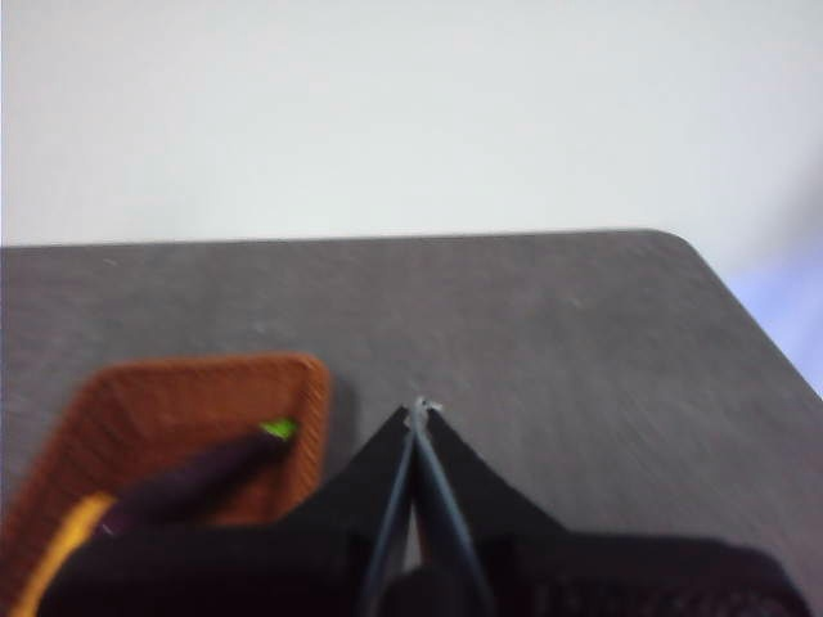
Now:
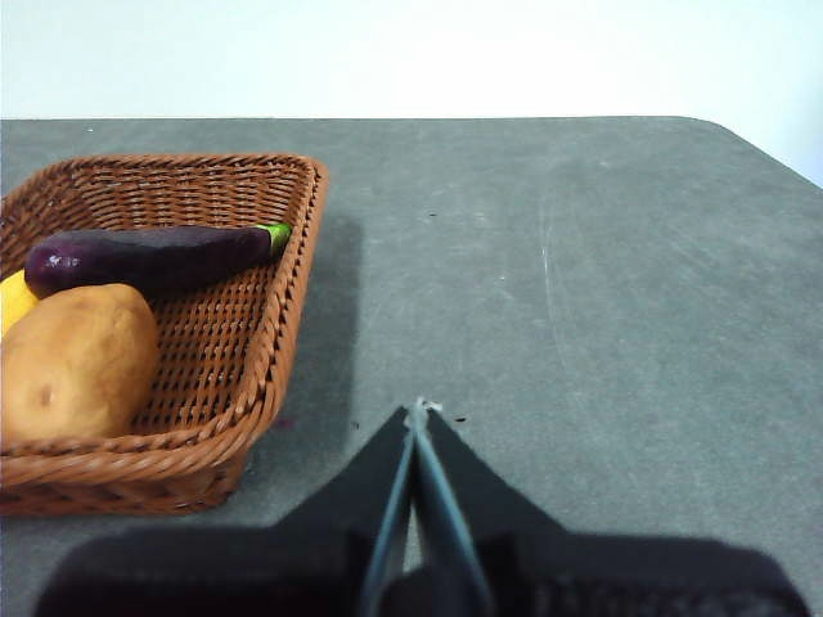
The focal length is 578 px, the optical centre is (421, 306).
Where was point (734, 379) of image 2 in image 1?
hidden
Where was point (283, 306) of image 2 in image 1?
hidden
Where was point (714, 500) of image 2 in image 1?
out of view
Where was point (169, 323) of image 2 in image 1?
hidden
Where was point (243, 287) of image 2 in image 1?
[260, 490]
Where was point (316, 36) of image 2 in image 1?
[316, 176]
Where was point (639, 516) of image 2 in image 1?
out of view
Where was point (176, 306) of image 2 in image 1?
[204, 519]
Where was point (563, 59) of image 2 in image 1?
[542, 189]
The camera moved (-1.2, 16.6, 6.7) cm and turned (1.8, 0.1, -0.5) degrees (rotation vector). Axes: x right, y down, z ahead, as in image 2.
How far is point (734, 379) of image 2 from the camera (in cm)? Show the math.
In image 1: hidden, so can't triangulate
Depth by eye ~ 32.4 cm
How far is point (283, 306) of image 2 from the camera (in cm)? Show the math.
In image 1: hidden, so can't triangulate
Depth by eye ~ 26.6 cm
